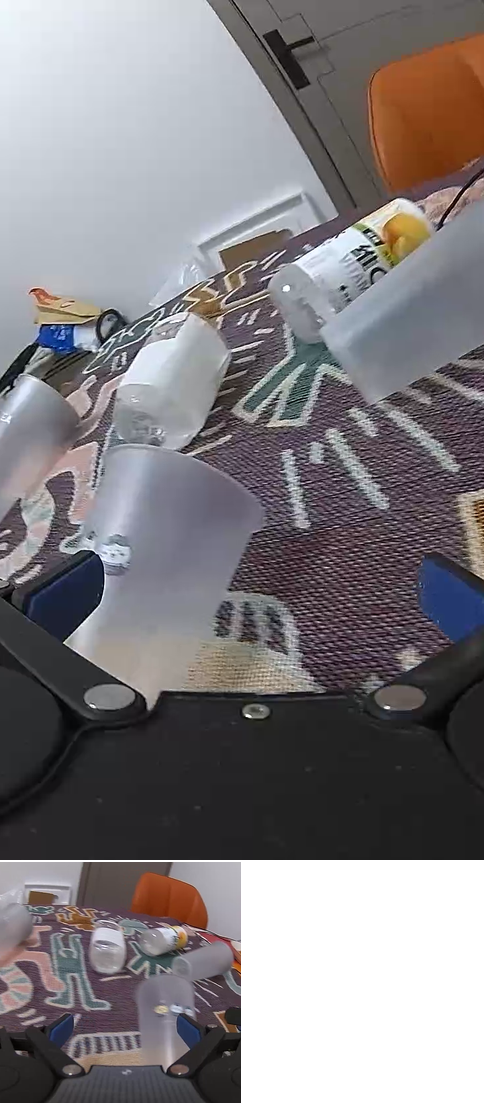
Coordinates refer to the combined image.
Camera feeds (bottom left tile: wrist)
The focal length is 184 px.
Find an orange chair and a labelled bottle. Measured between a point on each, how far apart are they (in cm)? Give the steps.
Orange chair: pixel (170, 899), depth: about 93.6 cm
Labelled bottle: pixel (165, 938), depth: about 40.2 cm
Offset across the image: about 36.2 cm
Depth offset = 93.6 - 40.2 = 53.4 cm
Straight-line distance = sqrt(offset across the image^2 + depth offset^2) = sqrt(36.2^2 + 53.4^2) = 64.5 cm
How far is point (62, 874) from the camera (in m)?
1.478
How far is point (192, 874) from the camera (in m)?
1.390
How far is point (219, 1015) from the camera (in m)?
0.316
